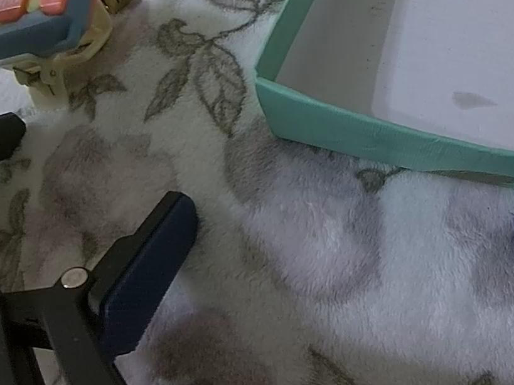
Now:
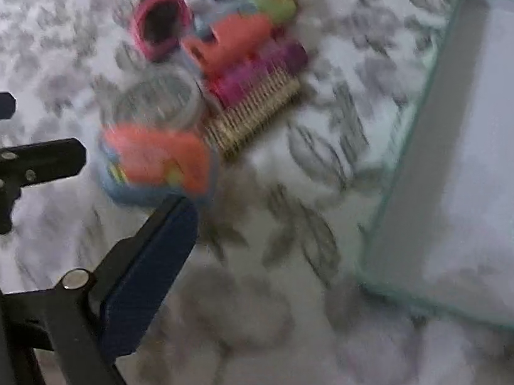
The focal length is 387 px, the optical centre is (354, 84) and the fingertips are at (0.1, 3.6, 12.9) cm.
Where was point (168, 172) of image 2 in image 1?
out of view
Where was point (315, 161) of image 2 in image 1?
out of view
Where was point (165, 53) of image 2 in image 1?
out of view
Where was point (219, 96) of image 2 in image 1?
out of view
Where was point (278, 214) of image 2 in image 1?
[171, 52]
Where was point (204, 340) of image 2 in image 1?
[64, 231]
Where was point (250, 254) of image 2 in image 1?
[129, 106]
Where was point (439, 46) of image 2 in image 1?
out of view
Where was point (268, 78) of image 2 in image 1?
out of view
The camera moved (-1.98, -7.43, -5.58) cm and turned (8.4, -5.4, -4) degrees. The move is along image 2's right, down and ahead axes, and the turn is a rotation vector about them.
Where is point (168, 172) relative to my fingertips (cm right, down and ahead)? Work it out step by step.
Match in image 1: out of view, so can't triangulate
Depth by eye ~ 18.8 cm
Right of the camera ~ -10.1 cm
Down from the camera ~ 4.8 cm
Offset = (right, down, depth) - fingertips = (-10.1, 4.8, 18.8) - (0.1, 3.6, 12.9) = (-10.2, 1.2, 5.9) cm
Between the fingers? no
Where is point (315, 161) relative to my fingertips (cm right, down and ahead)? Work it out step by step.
Match in image 1: out of view, so can't triangulate
Depth by eye ~ 24.9 cm
Right of the camera = (x - centre x) * depth / focal length = (315 - 354) * 24.9 / 387 = -2.5 cm
Down from the camera = (y - centre y) * depth / focal length = (161 - 84) * 24.9 / 387 = 5.0 cm
Offset = (right, down, depth) - fingertips = (-2.5, 5.0, 24.9) - (0.1, 3.6, 12.9) = (-2.6, 1.4, 12.0) cm
Between the fingers? no
